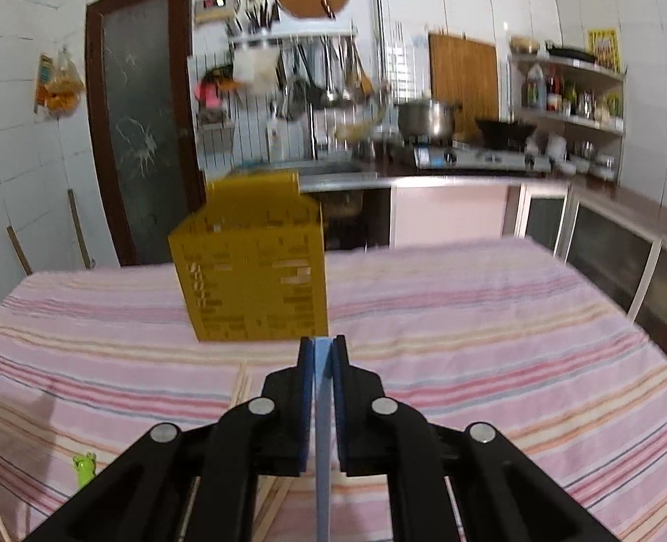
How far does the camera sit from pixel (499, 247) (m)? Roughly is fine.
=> It's roughly 0.5 m from the lens.
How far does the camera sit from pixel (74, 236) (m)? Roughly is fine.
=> It's roughly 1.4 m from the lens.
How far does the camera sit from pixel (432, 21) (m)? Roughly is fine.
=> It's roughly 1.2 m from the lens.
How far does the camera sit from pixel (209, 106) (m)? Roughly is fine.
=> It's roughly 1.3 m from the lens.
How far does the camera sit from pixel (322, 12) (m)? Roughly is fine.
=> It's roughly 1.2 m from the lens.
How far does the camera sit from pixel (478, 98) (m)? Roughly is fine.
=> It's roughly 1.4 m from the lens.
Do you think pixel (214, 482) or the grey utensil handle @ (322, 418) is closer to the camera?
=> Should be pixel (214, 482).
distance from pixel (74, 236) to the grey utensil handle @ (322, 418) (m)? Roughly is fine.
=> approx 2.0 m
